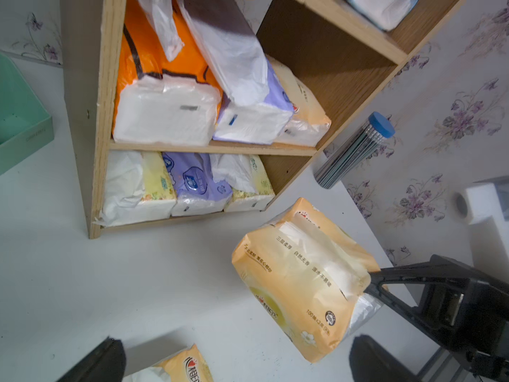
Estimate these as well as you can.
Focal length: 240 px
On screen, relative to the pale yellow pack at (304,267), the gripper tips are lower.
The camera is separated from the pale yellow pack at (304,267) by 0.219 meters.
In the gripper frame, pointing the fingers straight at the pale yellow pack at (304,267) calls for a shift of 0.059 meters right and 0.053 meters down.
